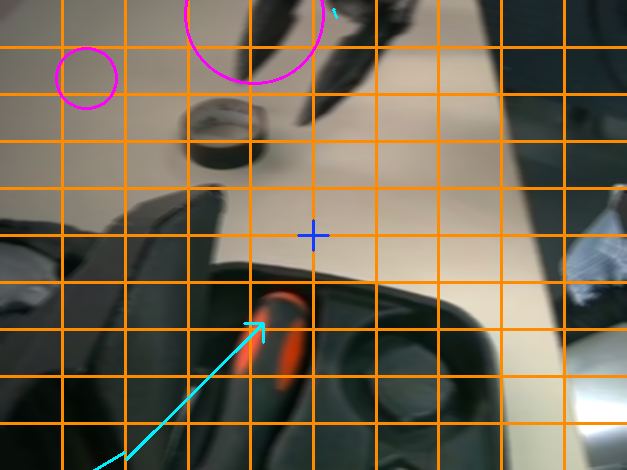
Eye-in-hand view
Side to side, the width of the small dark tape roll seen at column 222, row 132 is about 5 centimetres.
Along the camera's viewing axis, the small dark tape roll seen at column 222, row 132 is 36 centimetres out.
